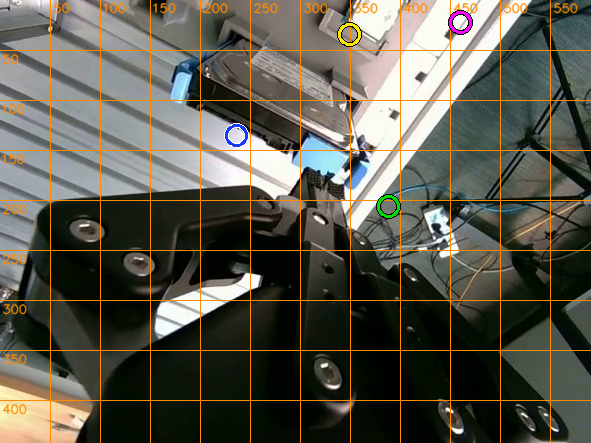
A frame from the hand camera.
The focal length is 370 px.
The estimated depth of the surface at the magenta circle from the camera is thirty centimetres.
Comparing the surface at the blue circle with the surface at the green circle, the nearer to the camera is the surface at the blue circle.
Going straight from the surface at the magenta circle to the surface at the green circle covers one hundred eight centimetres.
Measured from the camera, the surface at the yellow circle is thirty centimetres away.
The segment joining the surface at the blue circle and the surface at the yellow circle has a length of fourteen centimetres.
